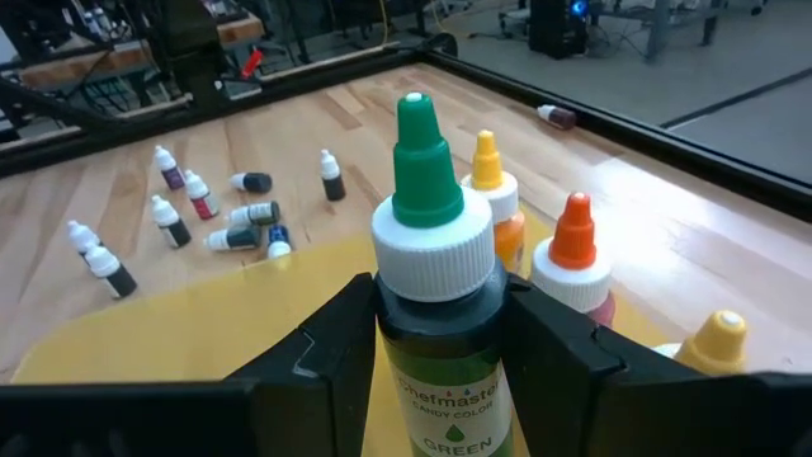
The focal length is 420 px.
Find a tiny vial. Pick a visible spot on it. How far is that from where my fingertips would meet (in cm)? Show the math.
Where the fingertips would meet: at (444, 296), depth ≈ 10.9 cm
Tiny vial: at (168, 220), depth ≈ 34.9 cm
Ahead = object depth - fingertip depth = 34.9 - 10.9 = 24.0 cm
Right of the fingertips ≈ -21.1 cm
Down from the fingertips ≈ -2.3 cm
Straight-line distance = √(ahead² + right² + down²) = √(24.0² + (-21.1)² + (-2.3)²) = 32.0 cm
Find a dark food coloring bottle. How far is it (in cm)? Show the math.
Location: (108, 268)
Opposite edges: (88, 246), (128, 293)
Size in pixels = √((128 - 88)² + (293 - 246)²) = 62 px
Physical size ≈ 4.5 cm
Depth = focal length · physical size / size in pixels = 420 · 4.5 / 62 = 30.5 cm
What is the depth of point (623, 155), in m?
0.379
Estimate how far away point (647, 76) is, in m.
2.736
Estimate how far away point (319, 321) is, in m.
0.077
